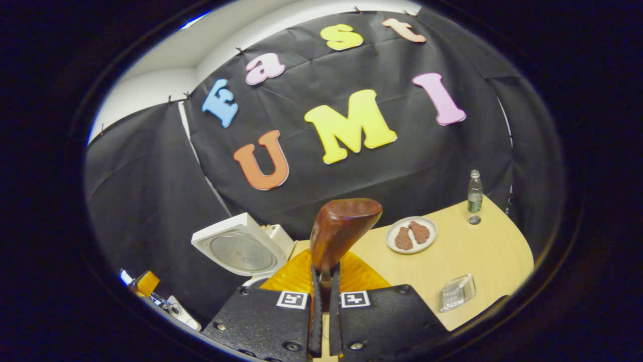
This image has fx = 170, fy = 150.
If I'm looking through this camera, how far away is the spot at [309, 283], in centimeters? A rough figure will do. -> 8 centimeters
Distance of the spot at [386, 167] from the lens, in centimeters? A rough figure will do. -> 71 centimeters
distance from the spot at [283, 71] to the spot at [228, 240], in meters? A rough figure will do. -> 0.90 meters
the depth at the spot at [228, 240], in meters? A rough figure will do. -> 0.34 meters
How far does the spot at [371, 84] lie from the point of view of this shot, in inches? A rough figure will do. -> 24 inches
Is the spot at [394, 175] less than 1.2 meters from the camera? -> Yes
